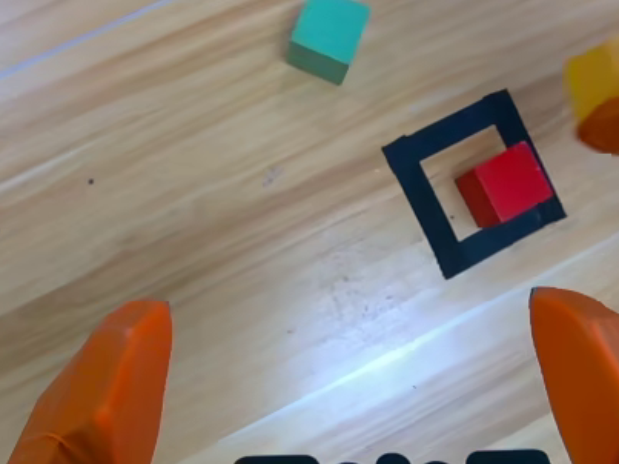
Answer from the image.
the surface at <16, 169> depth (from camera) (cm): 40.3
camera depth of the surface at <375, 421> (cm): 40.8
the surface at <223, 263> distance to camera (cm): 41.0
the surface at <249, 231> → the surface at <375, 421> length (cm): 15.7
